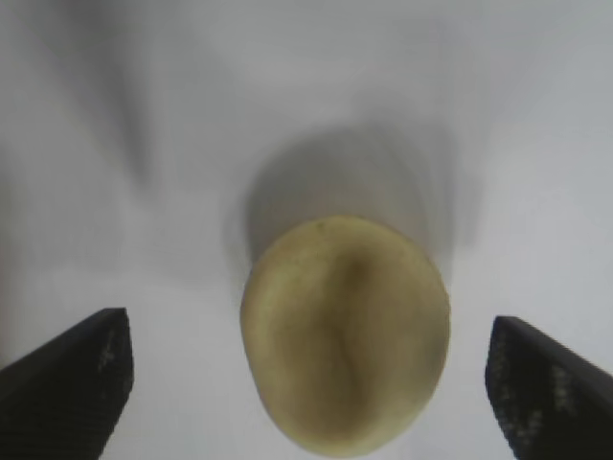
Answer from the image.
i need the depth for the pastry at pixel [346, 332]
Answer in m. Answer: Estimated at 0.126 m.
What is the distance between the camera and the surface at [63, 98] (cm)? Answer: 14.3 cm or so.
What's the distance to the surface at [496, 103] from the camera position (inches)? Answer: Estimated at 5.3 in.
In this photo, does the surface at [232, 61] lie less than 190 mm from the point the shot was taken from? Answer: Yes
